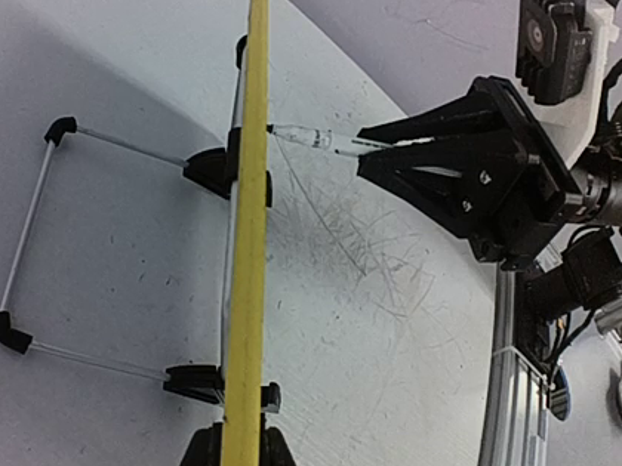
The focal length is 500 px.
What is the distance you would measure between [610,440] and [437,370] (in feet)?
1.512

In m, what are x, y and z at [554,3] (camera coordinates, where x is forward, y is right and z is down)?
(0.186, 0.108, -0.095)

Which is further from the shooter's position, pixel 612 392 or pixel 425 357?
pixel 612 392

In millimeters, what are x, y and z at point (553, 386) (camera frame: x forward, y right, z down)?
(569, 306, 195)

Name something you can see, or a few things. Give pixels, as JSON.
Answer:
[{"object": "wire stand", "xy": [24, 237]}]

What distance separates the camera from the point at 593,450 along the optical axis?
1.974 ft

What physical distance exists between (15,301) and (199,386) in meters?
0.114

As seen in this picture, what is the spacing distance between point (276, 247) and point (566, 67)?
253 mm

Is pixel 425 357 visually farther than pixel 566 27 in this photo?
Yes

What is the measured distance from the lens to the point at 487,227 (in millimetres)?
268

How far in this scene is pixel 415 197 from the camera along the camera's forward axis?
0.267 metres

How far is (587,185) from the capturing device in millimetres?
264

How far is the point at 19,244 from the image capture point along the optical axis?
251mm

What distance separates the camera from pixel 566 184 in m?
0.234

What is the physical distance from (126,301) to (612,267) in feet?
1.697

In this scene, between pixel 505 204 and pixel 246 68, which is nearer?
pixel 246 68

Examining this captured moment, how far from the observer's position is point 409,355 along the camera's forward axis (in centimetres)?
43.8

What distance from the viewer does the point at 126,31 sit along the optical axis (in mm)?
398
